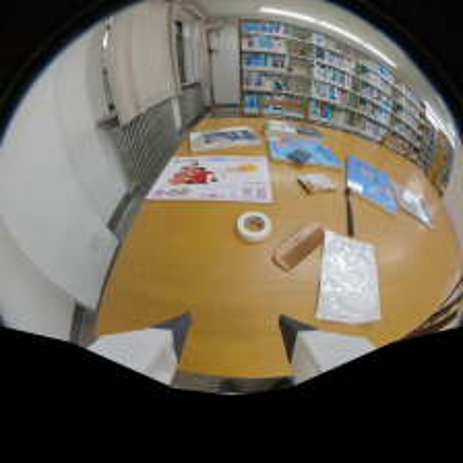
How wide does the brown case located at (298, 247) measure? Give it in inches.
1.9 inches

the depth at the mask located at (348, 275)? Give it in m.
0.275 meters

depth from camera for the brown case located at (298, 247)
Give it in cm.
31.9 centimeters

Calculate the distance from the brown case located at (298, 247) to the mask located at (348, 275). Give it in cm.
11.3 centimeters

